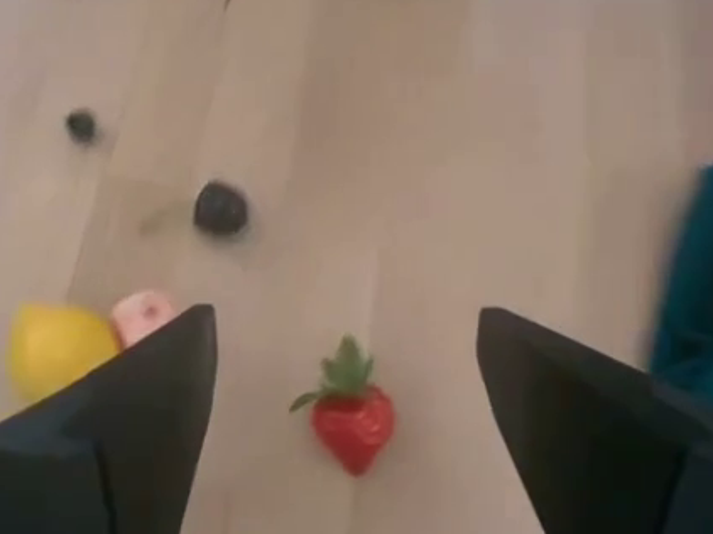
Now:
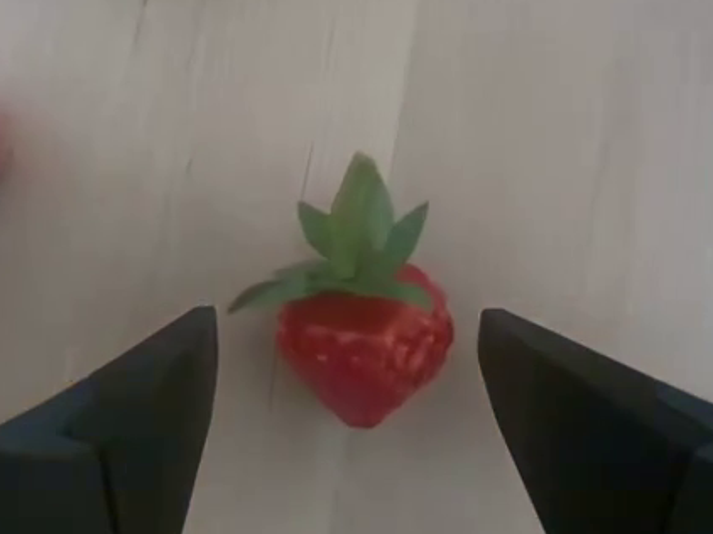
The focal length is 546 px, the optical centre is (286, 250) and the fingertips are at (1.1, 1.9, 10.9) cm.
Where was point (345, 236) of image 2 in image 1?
[341, 372]
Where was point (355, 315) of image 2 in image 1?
[346, 407]
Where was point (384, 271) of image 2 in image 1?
[359, 386]
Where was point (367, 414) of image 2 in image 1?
[354, 460]
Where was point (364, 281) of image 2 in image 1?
[349, 391]
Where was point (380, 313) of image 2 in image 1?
[358, 405]
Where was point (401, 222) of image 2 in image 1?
[365, 364]
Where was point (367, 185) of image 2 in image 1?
[350, 348]
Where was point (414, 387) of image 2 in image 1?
[376, 446]
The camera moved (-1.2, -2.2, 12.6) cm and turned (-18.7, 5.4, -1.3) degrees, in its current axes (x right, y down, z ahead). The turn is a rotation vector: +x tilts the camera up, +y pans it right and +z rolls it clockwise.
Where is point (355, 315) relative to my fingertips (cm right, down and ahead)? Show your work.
Same point in image 1: (346, 407)
Lens distortion: small
With the camera's turn undone = (346, 407) rotated by (18.7, -5.4, 1.3) degrees = (291, 225)
Shift in y = 225 - 315 = -90 px
Pixels from centre = 225 - 250 = -25 px
Depth = (focal length · move down - pixels from centre · move ahead) / shift = (546 · (-2.2) - (-25) · 12.6) / (-90) = (-1201.2 - (-315)) / (-90) = -886.2 / (-90) = 9.8 cm
Right of the camera = (x - centre x) · depth / focal length = (355 - 286) · 9.8 / 546 = 1.2 cm
Down from the camera = (y - centre y) · depth / focal length = (315 - 250) · 9.8 / 546 = 1.2 cm
From the fingertips = (right, down, depth) - fingertips = (1.2, 1.2, 9.8) - (1.1, 1.9, 10.9) = (0.1, -0.7, -1.1) cm
Between the fingers? maybe
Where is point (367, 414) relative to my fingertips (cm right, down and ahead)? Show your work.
Same point in image 1: (354, 460)
Lens distortion: small
With the camera's turn undone = (354, 460) rotated by (18.7, -5.4, 1.3) degrees = (297, 272)
Shift in y = 272 - 414 = -142 px
Pixels from centre = 272 - 250 = 22 px
Depth = (focal length · move down - pixels from centre · move ahead) / shift = (546 · (-2.2) - 22 · 12.6) / (-142) = (-1201.2 - 277.2) / (-142) = -1478.4 / (-142) = 10.4 cm
Right of the camera = (x - centre x) · depth / focal length = (367 - 286) · 10.4 / 546 = 1.5 cm
Down from the camera = (y - centre y) · depth / focal length = (414 - 250) · 10.4 / 546 = 3.1 cm
From the fingertips = (right, down, depth) - fingertips = (1.5, 3.1, 10.4) - (1.1, 1.9, 10.9) = (0.4, 1.2, -0.5) cm
Between the fingers? maybe
